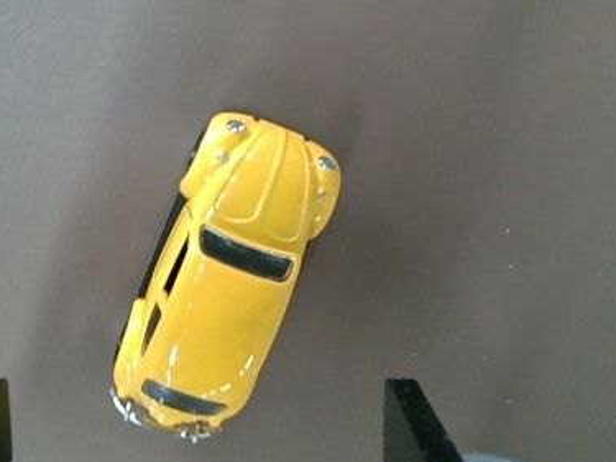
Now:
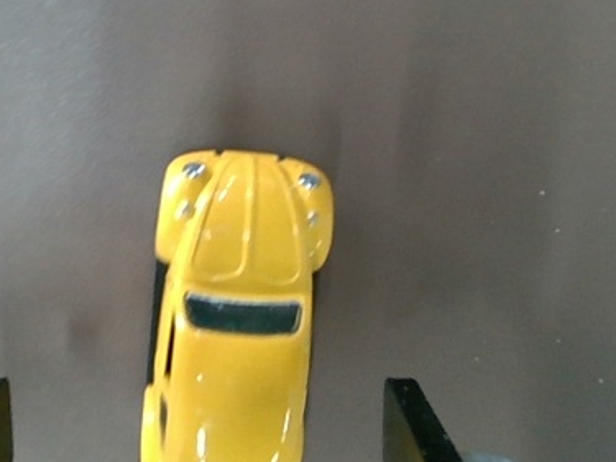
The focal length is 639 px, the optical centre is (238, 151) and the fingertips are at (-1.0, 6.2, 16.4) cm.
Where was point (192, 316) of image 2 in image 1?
[203, 245]
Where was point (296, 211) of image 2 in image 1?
[310, 184]
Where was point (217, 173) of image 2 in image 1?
[254, 135]
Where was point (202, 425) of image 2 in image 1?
[178, 341]
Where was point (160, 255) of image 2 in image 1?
[182, 190]
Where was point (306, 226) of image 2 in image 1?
[314, 199]
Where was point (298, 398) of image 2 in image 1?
[267, 337]
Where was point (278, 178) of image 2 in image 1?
[302, 153]
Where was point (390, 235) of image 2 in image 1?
[374, 230]
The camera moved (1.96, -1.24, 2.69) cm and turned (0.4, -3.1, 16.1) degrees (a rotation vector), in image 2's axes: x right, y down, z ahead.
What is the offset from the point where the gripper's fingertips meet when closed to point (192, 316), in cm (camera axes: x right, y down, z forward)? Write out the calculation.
In image 1: (203, 245)
Lens distortion: small
Corrected for the turn = (203, 245) rotated by (-0.4, 3.1, -16.1) degrees = (265, 251)
Disparity in x = 265 - 192 = 73 px
Pixels from centre = 265 - 238 = 27 px
Depth = (focal length * move right - pixels from centre * move ahead) / disparity = (639 * 1.96 - 27 * 2.69) / 73 = (1252.44 - 72.63) / 73 = 1179.81 / 73 = 16.2 cm
Right of the camera = (x - centre x) * depth / focal length = (192 - 238) * 16.2 / 639 = -1.2 cm
Down from the camera = (y - centre y) * depth / focal length = (316 - 151) * 16.2 / 639 = 4.2 cm
Offset = (right, down, depth) - fingertips = (-1.2, 4.2, 16.2) - (-1.0, 6.2, 16.4) = (-0.2, -2.0, -0.2) cm
Between the fingers? no
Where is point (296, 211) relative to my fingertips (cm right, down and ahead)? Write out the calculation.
In image 1: (310, 184)
Lens distortion: small
Corrected for the turn = (310, 184) rotated by (-0.4, 3.1, -16.1) degrees = (352, 162)
Disparity in x = 352 - 296 = 56 px
Pixels from centre = 352 - 238 = 114 px
Depth = (focal length * move right - pixels from centre * move ahead) / disparity = (639 * 1.96 - 114 * 2.69) / 56 = (1252.44 - 306.66) / 56 = 945.78 / 56 = 16.9 cm
Right of the camera = (x - centre x) * depth / focal length = (296 - 238) * 16.9 / 639 = 1.5 cm
Down from the camera = (y - centre y) * depth / focal length = (211 - 151) * 16.9 / 639 = 1.6 cm
Offset = (right, down, depth) - fingertips = (1.5, 1.6, 16.9) - (-1.0, 6.2, 16.4) = (2.5, -4.6, 0.5) cm
Between the fingers? no
